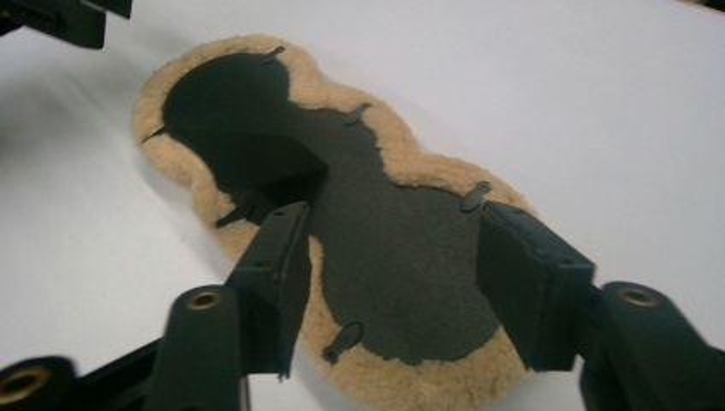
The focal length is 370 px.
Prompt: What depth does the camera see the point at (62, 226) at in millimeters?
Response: 237 millimeters

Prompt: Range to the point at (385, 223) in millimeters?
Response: 187 millimeters

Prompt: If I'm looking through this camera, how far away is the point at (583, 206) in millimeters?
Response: 214 millimeters

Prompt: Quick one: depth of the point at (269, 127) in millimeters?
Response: 230 millimeters

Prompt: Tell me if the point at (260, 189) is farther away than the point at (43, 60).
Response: No

